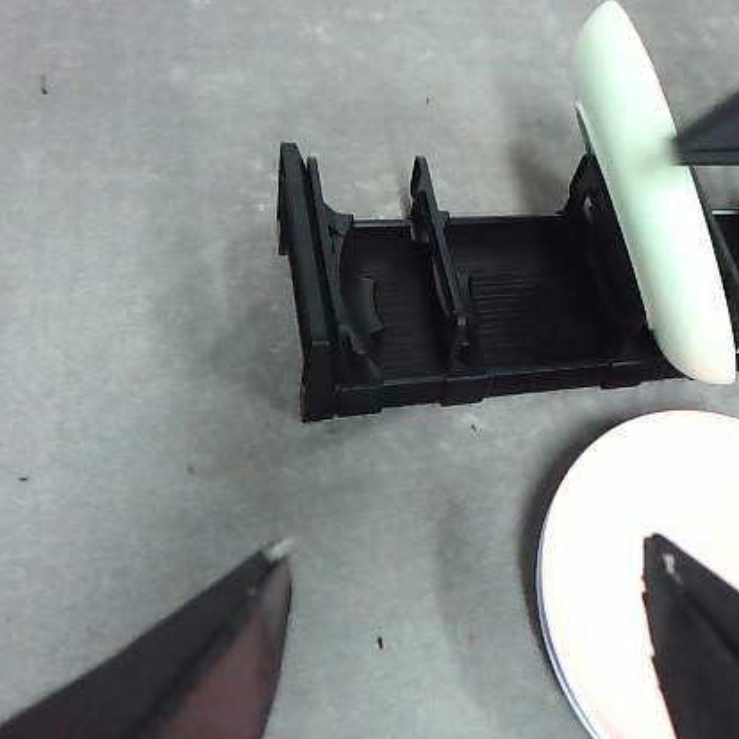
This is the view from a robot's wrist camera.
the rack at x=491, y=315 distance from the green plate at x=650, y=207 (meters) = 0.155
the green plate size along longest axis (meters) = 0.175
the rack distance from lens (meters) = 0.467
